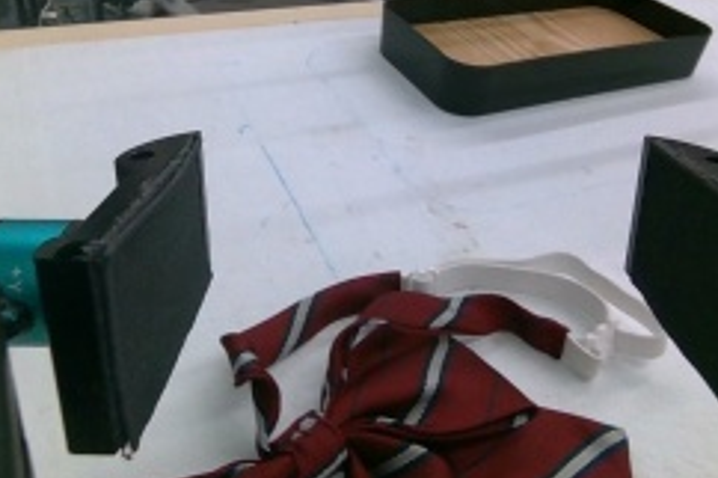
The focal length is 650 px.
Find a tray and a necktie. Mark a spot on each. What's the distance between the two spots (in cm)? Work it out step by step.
Tray: pixel (514, 66), depth ≈ 34.1 cm
Necktie: pixel (428, 431), depth ≈ 17.4 cm
Difference across the image ≈ 13.5 cm
Depth difference = 34.1 - 17.4 = 16.7 cm
Straight-line distance = √(difference across the image² + depth difference²) = √(13.5² + 16.7²) = 21.5 cm
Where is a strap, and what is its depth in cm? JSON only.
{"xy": [553, 274], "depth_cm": 23.4}
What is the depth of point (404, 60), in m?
0.372
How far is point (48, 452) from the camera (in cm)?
17.6
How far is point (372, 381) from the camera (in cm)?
18.4
